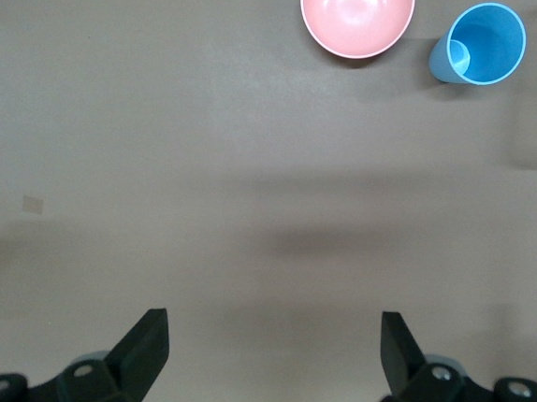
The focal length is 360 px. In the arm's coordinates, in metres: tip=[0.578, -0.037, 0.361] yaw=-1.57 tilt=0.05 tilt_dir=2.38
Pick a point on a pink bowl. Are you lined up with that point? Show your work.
Pink bowl: at (356, 3)
Where the gripper would land: (300, 191)
Gap right in the image ≈ 0.077 m
Gap up in the image ≈ 0.246 m
Image right, in the arm's axes = (cos(yaw), sin(yaw)) = (cos(-1.57), sin(-1.57)) = (0.001, -1.000)
Image up, in the arm's axes = (-sin(yaw), cos(yaw)) = (1.000, 0.001)
Move = gap right × image right + gap up × image up = 0.077 × (0.001, -1.000) + 0.246 × (1.000, 0.001) = (0.246, -0.077) m
Goal = tip + move = (0.578, -0.037) + (0.246, -0.077) = (0.824, -0.114) m
Distance to move = √(0.246² + (-0.077)²) = 0.258 m
Lined up (within 0.02 m)? 0.258 ≥ 0.02, so no
